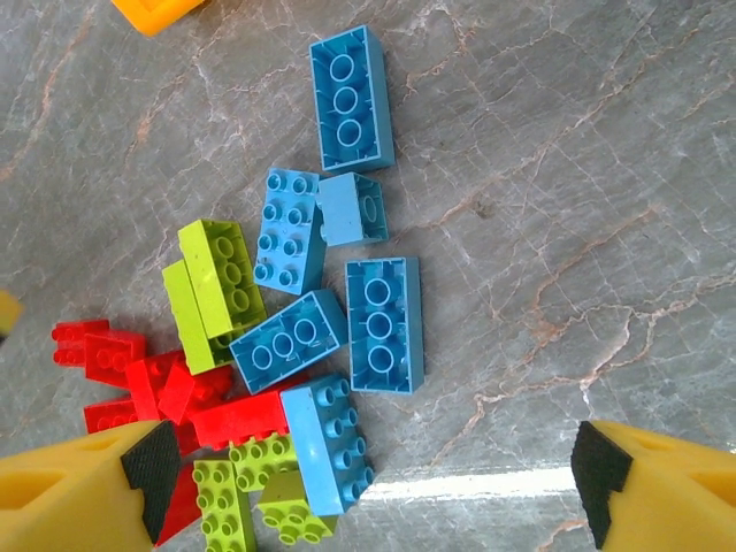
With respect to the lime green brick at 211,244, the fingertips show up on the right side of the frame.
Which way the lime green brick at 211,244 moves to reach the blue brick at 349,74, left or right in the image: right.
In image terms, the vertical direction the lime green brick at 211,244 must move to reach the blue brick at 349,74 is up.
